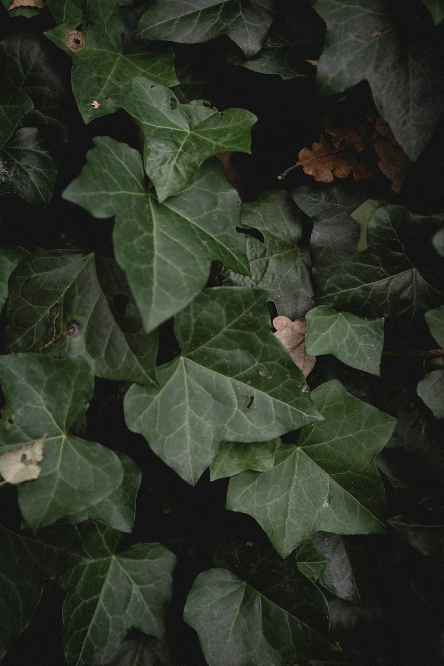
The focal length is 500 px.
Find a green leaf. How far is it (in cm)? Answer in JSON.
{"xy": [220, 384], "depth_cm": 17.3}
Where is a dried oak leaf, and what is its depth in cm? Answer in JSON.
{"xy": [390, 155], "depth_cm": 19.2}
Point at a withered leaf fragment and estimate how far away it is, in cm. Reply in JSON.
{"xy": [294, 342], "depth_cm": 20.0}
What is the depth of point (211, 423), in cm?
17.1
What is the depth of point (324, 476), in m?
0.190
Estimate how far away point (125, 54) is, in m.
0.187
